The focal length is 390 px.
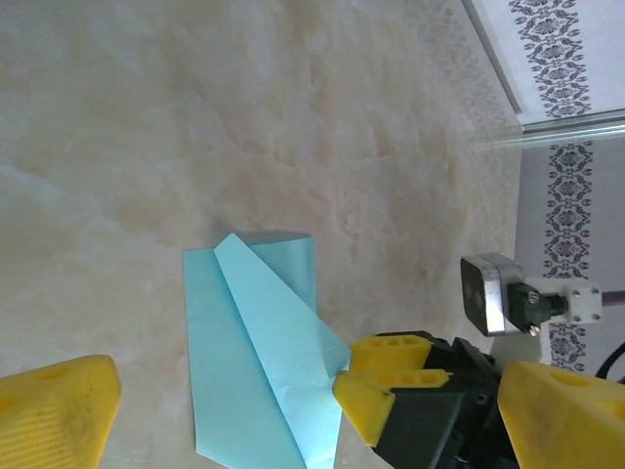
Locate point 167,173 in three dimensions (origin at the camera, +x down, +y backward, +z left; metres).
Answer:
(-0.030, -0.178, 0.064)

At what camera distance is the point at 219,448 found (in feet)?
0.659

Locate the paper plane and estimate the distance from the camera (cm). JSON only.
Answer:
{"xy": [249, 362], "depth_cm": 21.6}

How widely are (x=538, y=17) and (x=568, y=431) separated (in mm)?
621

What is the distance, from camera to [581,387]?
7.5 cm

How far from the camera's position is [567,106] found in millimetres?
702

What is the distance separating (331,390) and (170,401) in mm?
95

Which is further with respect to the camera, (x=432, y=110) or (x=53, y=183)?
(x=432, y=110)

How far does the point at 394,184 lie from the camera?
1.127 feet

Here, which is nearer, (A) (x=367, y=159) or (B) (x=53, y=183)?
(B) (x=53, y=183)

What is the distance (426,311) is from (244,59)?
30.3cm

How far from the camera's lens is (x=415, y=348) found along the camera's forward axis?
0.808 feet

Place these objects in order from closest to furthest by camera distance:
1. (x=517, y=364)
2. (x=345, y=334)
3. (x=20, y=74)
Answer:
(x=517, y=364) → (x=20, y=74) → (x=345, y=334)

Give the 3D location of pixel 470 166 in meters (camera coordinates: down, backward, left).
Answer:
(-0.093, -0.502, -0.215)

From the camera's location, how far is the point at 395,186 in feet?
1.132

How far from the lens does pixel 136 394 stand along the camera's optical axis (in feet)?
0.550

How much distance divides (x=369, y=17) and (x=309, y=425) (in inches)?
12.08

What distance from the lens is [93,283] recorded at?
0.504ft
